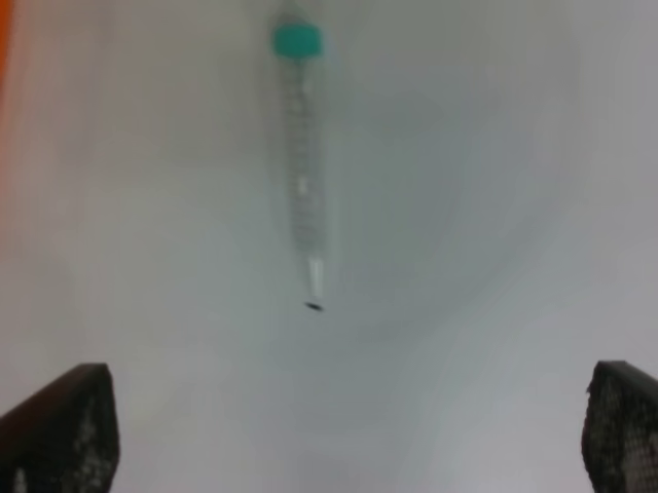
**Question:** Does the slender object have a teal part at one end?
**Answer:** Yes, it does.

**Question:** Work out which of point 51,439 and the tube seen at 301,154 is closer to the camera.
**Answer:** point 51,439

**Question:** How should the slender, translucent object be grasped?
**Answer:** Gently, around its middle.

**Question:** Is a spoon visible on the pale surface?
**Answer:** No, there is no spoon visible on the surface.

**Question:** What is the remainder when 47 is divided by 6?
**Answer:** The remainder is 5.

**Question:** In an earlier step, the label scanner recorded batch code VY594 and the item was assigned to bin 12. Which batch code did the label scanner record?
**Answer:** The label scanner recorded batch code VY594.

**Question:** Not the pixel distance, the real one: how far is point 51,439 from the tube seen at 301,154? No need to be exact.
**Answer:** 19 centimetres

